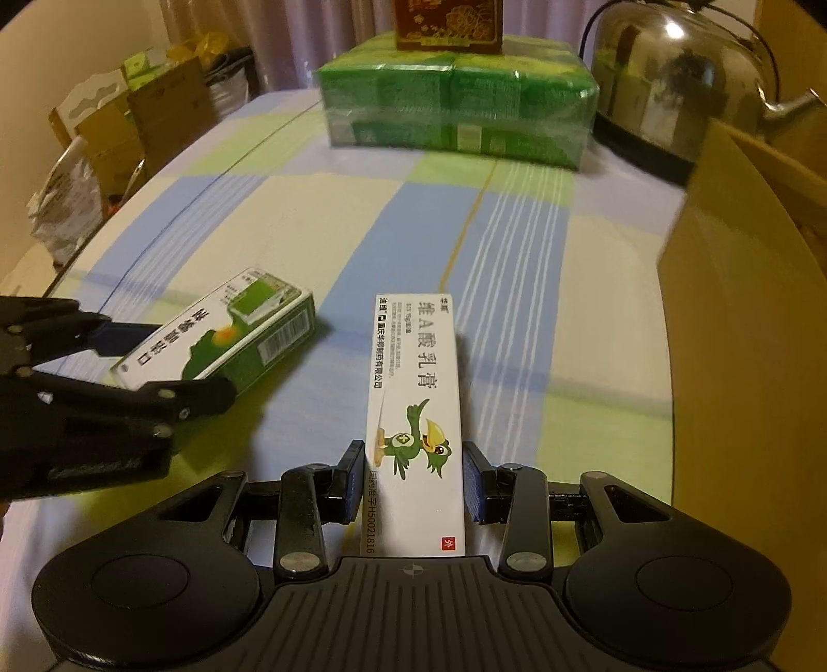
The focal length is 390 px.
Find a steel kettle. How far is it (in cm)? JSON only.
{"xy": [667, 85], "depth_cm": 24.8}
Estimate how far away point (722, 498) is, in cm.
10.4
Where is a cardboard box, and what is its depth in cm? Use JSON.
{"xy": [412, 505], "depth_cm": 11.8}
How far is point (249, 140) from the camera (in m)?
0.40
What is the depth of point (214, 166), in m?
0.37
